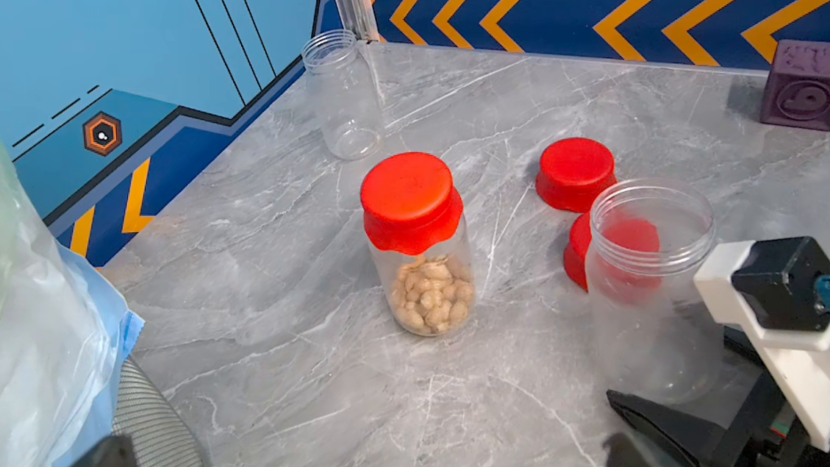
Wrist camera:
**Which way is the red lid at pixel <412, 201> from the fingertips, left or right, and how far?**
1.0 inches to the right

**How much reach is still needed along the approach axis to get level with the red lid at pixel <412, 201>?**
8.8 inches

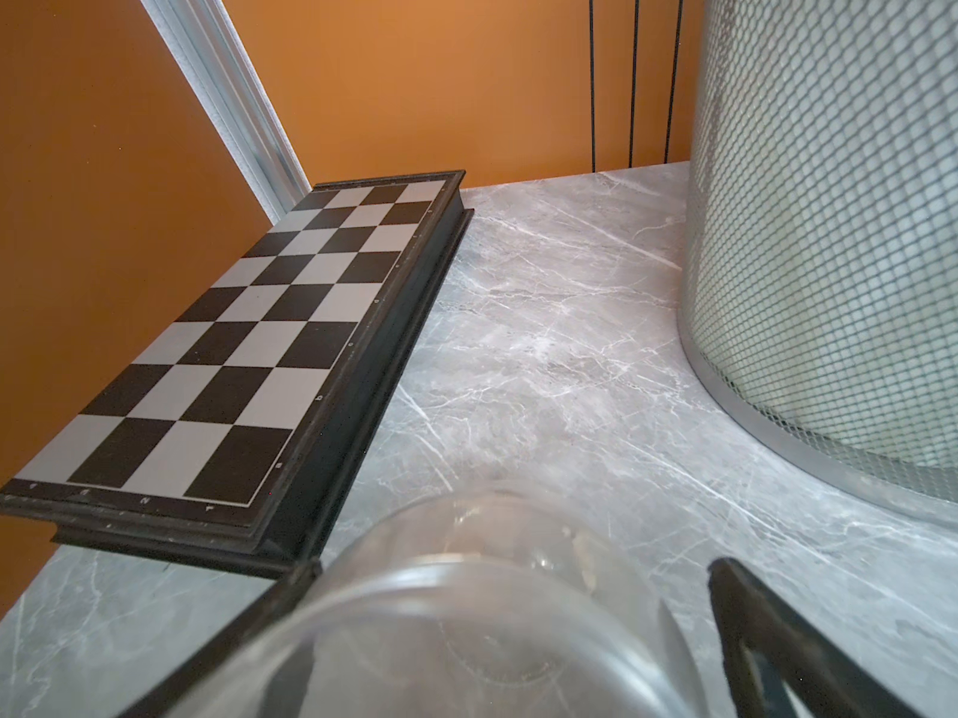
**Which way is the chessboard at pixel <205, 462> from the fingertips, left or right, and how far?**
5.7 inches to the left

**How much reach is still needed along the approach axis to get level with the chessboard at pixel <205, 462>?**
3.2 inches

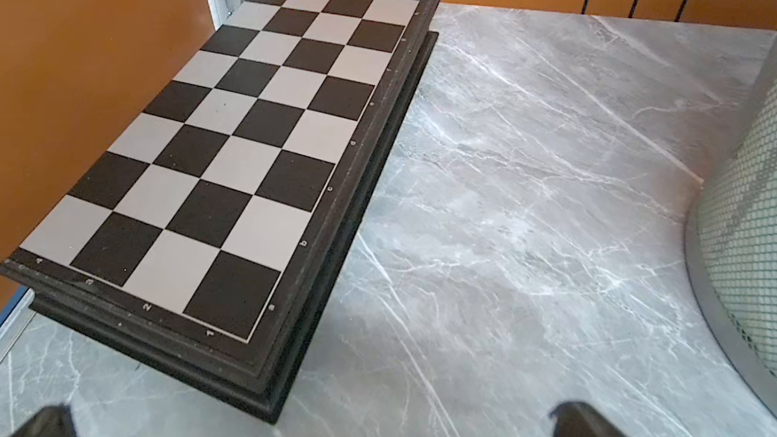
**Which way is the chessboard at pixel <186, 252> from the fingertips, left or right, and how far?**
2.6 inches to the left

**How much reach is still needed along the approach axis to get level with the chessboard at pixel <186, 252>?**
5.6 inches

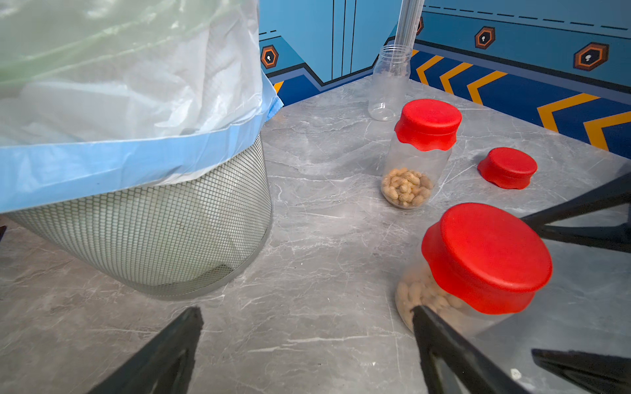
**Which way is the red lid at pixel <487, 256> from the fingertips, left or right, and how far?**
4.6 inches to the right

**How much reach is still needed along the approach axis to get level with the red lid at pixel <487, 256>?**
1.9 inches

